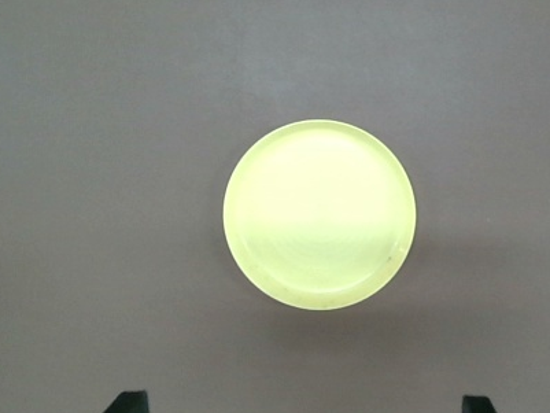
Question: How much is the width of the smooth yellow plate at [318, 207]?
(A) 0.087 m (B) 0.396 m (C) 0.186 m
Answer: C

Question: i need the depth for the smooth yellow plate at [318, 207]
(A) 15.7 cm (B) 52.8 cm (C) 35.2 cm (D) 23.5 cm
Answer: B

